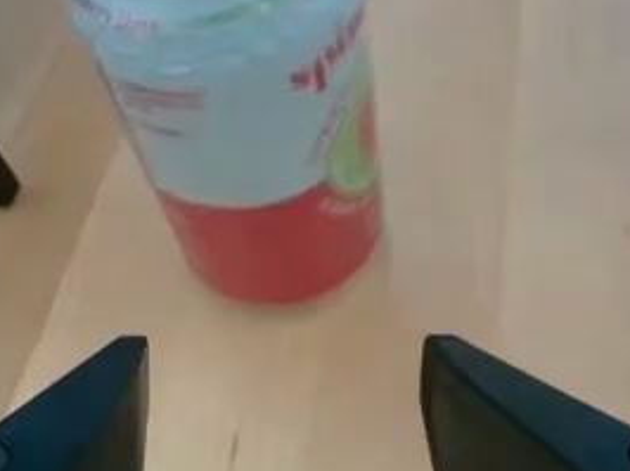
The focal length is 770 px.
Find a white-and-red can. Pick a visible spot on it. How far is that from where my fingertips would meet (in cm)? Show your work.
Where the fingertips would meet: pixel (281, 367), depth ≈ 11.0 cm
White-and-red can: pixel (240, 60), depth ≈ 14.8 cm
Forward = object depth − fingertip depth = 14.8 − 11.0 = 3.8 cm
Right of the fingertips ≈ -0.4 cm
Down from the fingertips ≈ -5.2 cm
Distance = √(forward² + right² + down²) = √(3.8² + (-0.4)² + (-5.2)²) = 6.5 cm
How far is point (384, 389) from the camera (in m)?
0.212
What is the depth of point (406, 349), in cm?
21.7
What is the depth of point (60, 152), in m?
0.296
